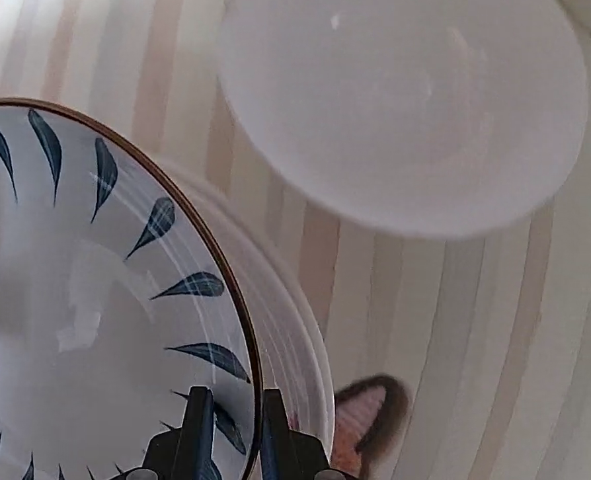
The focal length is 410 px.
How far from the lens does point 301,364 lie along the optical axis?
120 millimetres

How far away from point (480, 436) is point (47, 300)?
18.4cm

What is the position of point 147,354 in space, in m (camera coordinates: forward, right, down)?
(0.125, -0.049, 0.038)

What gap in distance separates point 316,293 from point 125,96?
122mm

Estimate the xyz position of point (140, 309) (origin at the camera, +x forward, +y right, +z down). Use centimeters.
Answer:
(12.4, -5.0, 2.2)

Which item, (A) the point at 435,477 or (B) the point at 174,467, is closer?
(B) the point at 174,467

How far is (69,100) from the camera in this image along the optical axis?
172 millimetres

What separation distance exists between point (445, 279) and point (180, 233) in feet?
0.330

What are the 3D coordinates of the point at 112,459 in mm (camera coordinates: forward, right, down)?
(125, -67, 81)

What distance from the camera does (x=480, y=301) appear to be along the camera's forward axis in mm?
150

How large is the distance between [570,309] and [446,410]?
7.0 centimetres

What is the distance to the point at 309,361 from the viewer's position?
0.121 meters

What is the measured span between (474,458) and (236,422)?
0.112m

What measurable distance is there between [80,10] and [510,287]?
0.795 feet

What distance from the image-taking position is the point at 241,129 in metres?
0.162

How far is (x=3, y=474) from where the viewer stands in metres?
0.123

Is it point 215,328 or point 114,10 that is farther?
point 114,10

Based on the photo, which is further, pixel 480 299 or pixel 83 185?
pixel 480 299

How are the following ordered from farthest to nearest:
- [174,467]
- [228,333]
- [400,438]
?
1. [400,438]
2. [228,333]
3. [174,467]

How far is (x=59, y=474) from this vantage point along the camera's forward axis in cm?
12.5

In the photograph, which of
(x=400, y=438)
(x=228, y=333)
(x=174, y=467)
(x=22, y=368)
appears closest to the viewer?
(x=174, y=467)

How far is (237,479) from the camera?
11.0 centimetres

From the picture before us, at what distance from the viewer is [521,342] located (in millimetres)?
147
